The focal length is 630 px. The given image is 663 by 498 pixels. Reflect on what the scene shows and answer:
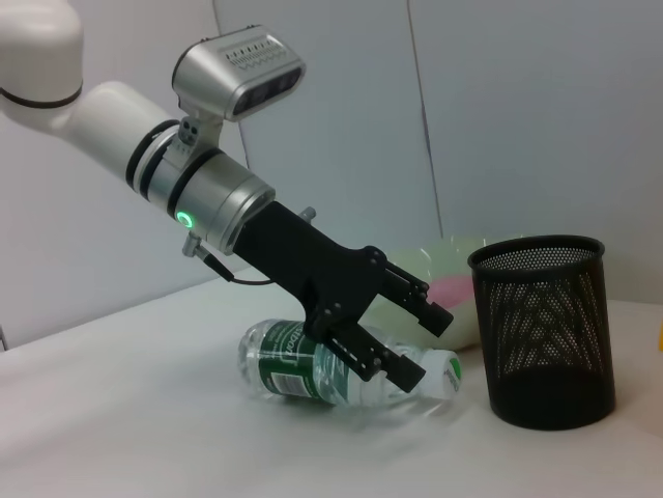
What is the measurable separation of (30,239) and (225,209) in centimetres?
53.8

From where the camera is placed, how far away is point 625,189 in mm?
540

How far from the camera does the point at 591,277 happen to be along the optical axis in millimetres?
366

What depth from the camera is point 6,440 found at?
52.1 centimetres

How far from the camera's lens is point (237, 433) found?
18.00 inches

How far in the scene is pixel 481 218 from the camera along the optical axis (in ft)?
2.19

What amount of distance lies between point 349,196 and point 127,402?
0.39 m

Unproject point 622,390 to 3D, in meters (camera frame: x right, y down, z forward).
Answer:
(0.186, 0.092, 0.415)

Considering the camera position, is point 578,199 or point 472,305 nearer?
point 472,305

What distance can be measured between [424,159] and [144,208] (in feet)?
1.38

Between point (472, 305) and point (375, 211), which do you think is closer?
point (472, 305)

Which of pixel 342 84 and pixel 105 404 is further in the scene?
pixel 342 84

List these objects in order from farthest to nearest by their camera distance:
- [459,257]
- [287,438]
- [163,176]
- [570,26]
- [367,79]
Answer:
[367,79] → [459,257] → [570,26] → [287,438] → [163,176]

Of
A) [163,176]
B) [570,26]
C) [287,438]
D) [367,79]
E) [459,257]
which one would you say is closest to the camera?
[163,176]

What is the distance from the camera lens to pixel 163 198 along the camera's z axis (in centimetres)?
38.6

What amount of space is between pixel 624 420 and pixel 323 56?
0.57 m

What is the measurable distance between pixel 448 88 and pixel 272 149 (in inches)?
13.78

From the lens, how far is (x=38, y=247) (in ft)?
2.66

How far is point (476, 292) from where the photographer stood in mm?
402

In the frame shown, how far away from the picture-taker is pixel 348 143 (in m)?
0.80

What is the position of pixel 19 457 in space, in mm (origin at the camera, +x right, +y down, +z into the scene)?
(-245, 158, 485)

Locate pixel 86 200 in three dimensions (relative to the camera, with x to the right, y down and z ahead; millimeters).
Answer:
(-337, -66, 845)

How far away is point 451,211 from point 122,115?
0.40m
